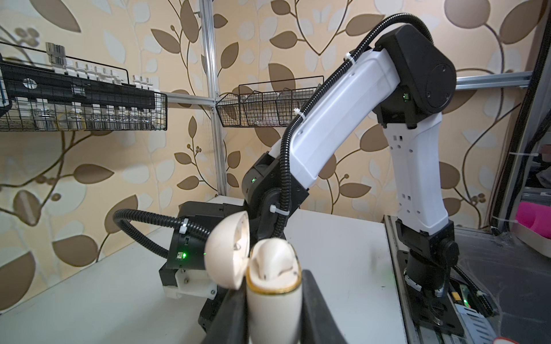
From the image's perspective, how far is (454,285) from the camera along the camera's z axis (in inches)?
15.60

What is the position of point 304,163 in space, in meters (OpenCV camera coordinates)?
(0.036, -0.009, 0.232)

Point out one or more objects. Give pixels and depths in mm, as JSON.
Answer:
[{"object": "cream charging case", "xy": [272, 298], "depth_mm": 66}]

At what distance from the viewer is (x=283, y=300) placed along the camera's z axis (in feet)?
0.215

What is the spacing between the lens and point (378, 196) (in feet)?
2.236

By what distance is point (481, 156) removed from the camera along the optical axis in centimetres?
55.0

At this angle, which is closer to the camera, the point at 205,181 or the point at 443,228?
the point at 443,228

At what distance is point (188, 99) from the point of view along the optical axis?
0.737 metres

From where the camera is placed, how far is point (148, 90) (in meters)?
0.454

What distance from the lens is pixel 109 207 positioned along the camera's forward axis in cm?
54.1

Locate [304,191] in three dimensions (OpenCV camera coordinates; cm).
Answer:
(3.6, 2.3, 23.3)

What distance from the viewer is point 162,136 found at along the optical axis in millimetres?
671

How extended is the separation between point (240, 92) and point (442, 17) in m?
0.678

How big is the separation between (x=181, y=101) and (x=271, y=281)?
785 mm

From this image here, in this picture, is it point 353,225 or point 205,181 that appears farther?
point 205,181

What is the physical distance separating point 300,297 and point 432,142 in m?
0.334

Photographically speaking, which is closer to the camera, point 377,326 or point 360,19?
point 377,326

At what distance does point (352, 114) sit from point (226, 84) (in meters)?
0.735
